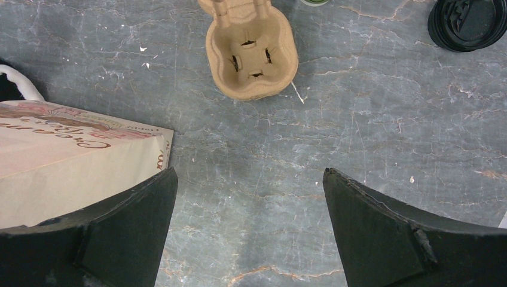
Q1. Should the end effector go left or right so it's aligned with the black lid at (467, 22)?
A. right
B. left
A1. A

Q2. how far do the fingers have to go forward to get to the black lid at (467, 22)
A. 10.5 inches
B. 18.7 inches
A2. A

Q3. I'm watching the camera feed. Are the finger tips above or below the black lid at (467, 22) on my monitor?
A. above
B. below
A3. B

